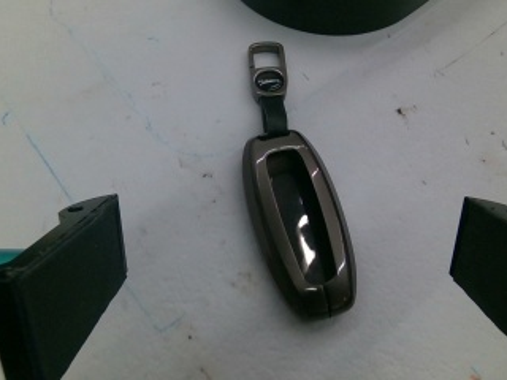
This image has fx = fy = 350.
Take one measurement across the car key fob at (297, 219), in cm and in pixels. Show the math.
Real size: about 12.6 cm
Endpoints: (252, 82), (330, 316)
Size in pixels = sqrt((330 - 252)^2 + (316 - 82)^2) = 247 px
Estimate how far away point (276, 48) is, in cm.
20.5
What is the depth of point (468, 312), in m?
0.155
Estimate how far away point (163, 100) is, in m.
0.194
